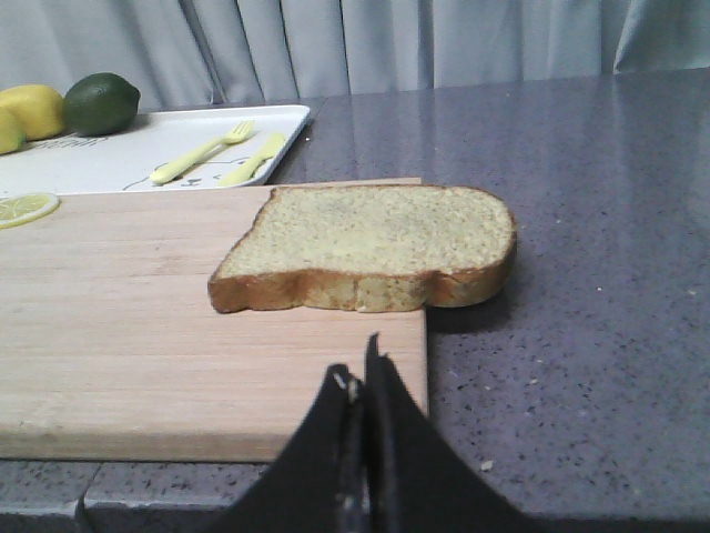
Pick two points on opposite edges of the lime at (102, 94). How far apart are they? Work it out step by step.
Physical size ≈ 6.7 cm
Opposite edges: (102, 72), (102, 134)
Size in the image = 134 - 72 = 62 px
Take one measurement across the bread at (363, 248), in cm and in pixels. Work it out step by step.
Physical size ≈ 13.8 cm
Opposite edges: (232, 249), (514, 247)
Size in the image = √((514 - 232)² + (249 - 247)²) = 282 px
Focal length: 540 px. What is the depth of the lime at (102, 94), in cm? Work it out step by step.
Distance = focal length × physical size / size in the image = 540 × 6.7 / 62 = 58.4 cm
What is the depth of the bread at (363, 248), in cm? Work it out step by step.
Distance = focal length × physical size / size in the image = 540 × 13.8 / 282 = 26.4 cm
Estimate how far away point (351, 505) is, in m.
0.068
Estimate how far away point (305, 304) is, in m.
0.255
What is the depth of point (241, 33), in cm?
71.0
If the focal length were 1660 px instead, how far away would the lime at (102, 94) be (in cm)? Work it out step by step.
Distance = focal length × physical size / size in the image = 1660 × 6.7 / 62 = 179.4 cm
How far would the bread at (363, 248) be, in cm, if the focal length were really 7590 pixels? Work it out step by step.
Distance = focal length × physical size / size in the image = 7590 × 13.8 / 282 = 371.4 cm
